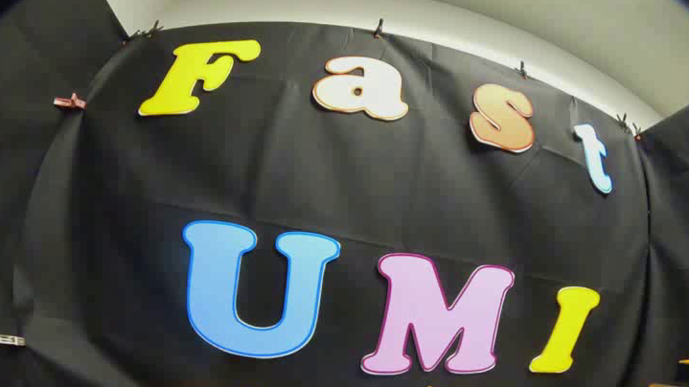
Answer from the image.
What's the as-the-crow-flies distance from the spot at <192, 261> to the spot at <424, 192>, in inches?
21.5 inches.

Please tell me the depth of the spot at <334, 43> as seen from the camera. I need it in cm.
84.9 centimetres.

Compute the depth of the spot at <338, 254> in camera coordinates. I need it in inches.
24.4 inches.

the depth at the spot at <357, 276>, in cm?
61.3 centimetres.

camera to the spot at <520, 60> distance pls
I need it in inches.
39.9 inches.

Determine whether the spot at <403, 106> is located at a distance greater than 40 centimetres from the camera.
Yes.

